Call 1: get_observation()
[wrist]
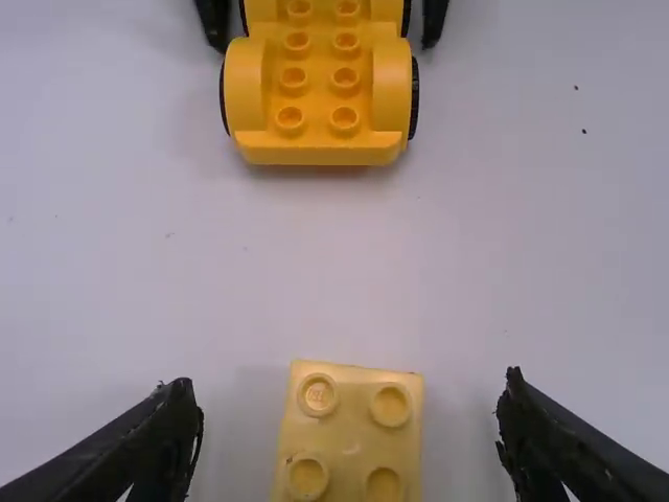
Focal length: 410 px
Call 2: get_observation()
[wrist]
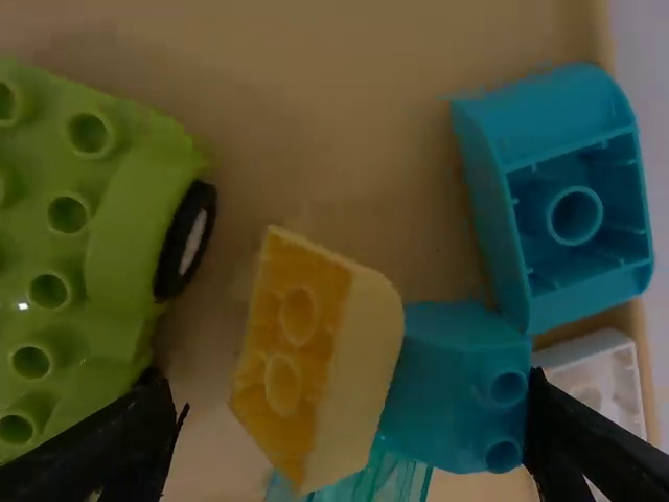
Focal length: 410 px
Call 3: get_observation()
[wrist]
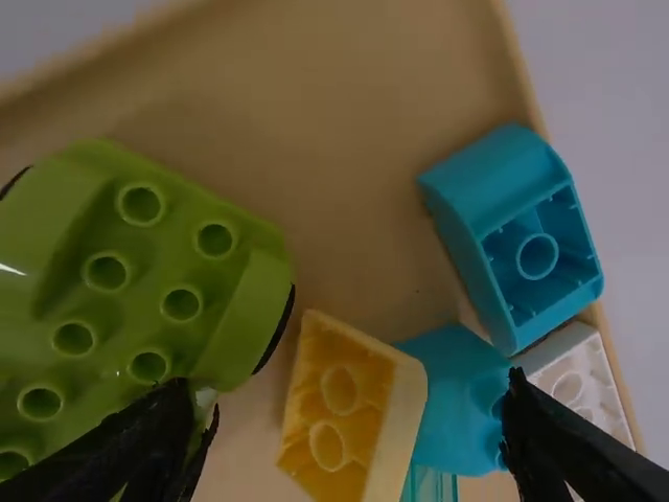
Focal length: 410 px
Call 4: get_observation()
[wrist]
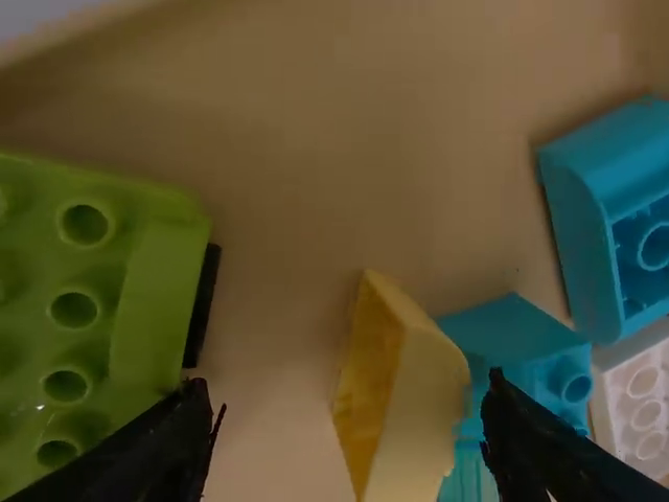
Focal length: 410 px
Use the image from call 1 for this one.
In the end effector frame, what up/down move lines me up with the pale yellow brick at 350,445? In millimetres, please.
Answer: Down 4 mm
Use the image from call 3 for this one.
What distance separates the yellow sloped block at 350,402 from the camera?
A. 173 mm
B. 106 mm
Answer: B
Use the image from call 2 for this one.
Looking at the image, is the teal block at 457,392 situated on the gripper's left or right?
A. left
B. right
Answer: B
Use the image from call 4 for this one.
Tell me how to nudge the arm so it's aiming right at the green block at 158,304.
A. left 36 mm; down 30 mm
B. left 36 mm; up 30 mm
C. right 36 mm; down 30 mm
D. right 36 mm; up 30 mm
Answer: B
